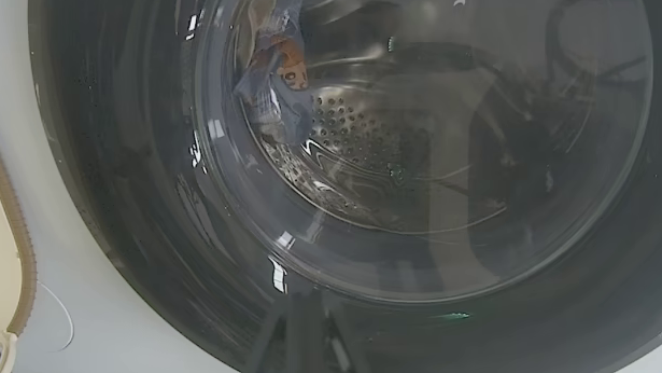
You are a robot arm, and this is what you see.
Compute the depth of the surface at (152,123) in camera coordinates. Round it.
It's 34 centimeters away.
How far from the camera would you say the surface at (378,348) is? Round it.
40 centimeters or so.
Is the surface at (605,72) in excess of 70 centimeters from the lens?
No
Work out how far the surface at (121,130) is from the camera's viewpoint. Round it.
About 33 centimeters from the camera.
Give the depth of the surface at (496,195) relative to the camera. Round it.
I'd estimate 38 centimeters.
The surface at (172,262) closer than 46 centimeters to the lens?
Yes
